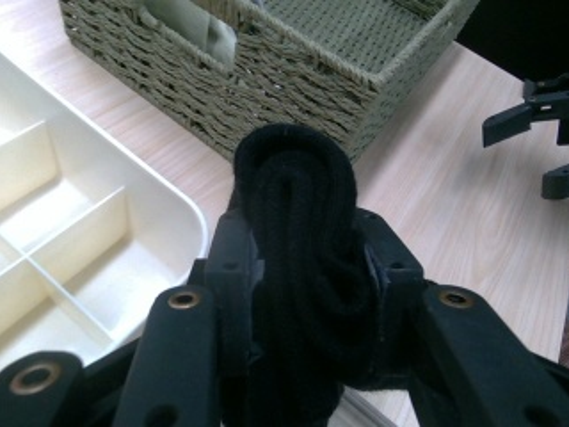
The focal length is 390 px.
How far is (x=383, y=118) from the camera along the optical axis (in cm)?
31.3

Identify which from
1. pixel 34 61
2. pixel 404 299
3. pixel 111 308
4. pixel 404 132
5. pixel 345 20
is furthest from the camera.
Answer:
pixel 345 20

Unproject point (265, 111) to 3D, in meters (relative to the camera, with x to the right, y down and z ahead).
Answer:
(-0.012, -0.065, 0.244)

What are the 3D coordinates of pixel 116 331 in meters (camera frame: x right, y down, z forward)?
(-0.091, 0.064, 0.204)

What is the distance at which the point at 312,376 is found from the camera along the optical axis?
70 mm

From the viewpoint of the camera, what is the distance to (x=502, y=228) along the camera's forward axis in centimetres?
33.9

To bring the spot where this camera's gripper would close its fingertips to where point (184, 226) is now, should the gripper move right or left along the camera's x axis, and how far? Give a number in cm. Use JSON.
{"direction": "left", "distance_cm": 5.2}

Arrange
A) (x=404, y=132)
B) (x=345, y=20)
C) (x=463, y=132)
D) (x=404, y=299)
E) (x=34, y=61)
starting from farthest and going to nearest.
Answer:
1. (x=345, y=20)
2. (x=463, y=132)
3. (x=404, y=132)
4. (x=34, y=61)
5. (x=404, y=299)

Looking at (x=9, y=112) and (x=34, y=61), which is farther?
(x=34, y=61)

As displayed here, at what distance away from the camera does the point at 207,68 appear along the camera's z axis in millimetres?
251

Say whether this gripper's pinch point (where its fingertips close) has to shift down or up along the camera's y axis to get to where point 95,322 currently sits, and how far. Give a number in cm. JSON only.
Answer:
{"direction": "down", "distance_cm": 4.3}

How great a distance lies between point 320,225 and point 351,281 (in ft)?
0.039

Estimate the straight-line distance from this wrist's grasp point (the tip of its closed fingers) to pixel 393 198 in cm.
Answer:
22.6

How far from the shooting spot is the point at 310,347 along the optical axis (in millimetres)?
71

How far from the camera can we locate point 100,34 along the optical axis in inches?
11.27

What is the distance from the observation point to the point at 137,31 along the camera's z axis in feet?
0.863

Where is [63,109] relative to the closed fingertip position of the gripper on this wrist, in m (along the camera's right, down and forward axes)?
(-0.114, -0.060, 0.073)

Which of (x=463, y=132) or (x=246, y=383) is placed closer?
(x=246, y=383)

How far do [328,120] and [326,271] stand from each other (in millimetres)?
165

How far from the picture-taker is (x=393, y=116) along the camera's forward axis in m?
0.381

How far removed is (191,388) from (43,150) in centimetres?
22.2

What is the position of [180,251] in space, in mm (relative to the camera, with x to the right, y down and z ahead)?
(-57, 21, 210)

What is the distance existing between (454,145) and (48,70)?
36.5 centimetres

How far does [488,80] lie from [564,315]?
0.292 meters

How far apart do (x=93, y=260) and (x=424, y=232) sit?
0.241 meters

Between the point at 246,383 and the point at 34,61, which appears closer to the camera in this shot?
the point at 246,383

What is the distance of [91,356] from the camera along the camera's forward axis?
193 mm
